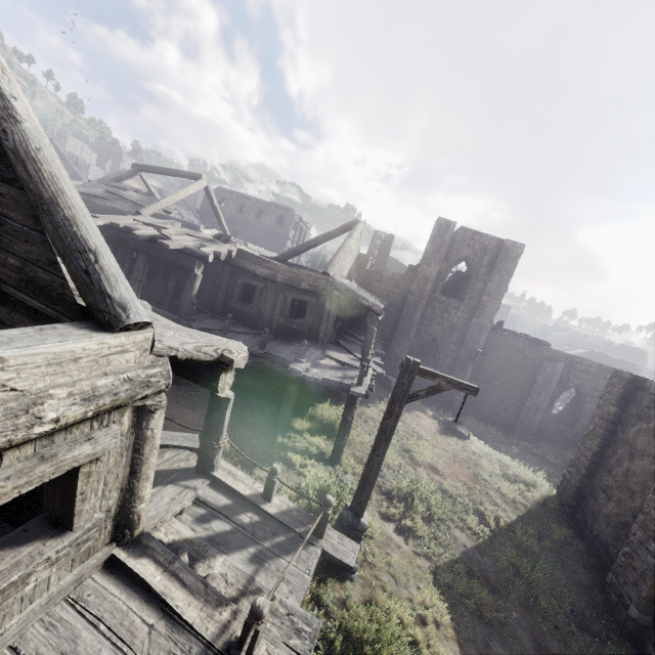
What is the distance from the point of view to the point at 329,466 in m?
11.2

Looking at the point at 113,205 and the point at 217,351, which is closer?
the point at 217,351

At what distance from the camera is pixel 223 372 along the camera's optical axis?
5672 millimetres

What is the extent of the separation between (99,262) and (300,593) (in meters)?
5.20

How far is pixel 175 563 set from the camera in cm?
436

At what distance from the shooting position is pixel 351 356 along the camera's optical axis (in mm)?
15086

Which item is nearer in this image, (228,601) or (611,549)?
(228,601)

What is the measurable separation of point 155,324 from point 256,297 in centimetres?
1056

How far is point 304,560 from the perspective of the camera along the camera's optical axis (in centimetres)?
536

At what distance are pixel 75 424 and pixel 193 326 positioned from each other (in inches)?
358

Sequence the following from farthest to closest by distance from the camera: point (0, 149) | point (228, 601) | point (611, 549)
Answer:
point (611, 549) > point (228, 601) > point (0, 149)

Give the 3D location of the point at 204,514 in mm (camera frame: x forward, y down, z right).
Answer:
(5578, 3181, -2101)

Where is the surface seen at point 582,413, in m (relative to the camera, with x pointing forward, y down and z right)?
(22.41, 5.92, 17.47)

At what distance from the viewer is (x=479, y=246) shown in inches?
887

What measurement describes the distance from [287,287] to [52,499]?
11138mm

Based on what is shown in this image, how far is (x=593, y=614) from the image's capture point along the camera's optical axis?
8688 mm

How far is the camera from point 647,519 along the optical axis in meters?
9.02

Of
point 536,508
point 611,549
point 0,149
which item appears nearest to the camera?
point 0,149

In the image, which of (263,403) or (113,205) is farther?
(113,205)

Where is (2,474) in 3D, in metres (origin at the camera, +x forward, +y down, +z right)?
(2.52, 1.13, -2.50)

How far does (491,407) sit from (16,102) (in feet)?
85.9

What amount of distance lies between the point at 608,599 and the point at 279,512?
10391 millimetres

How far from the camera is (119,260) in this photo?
50.2ft
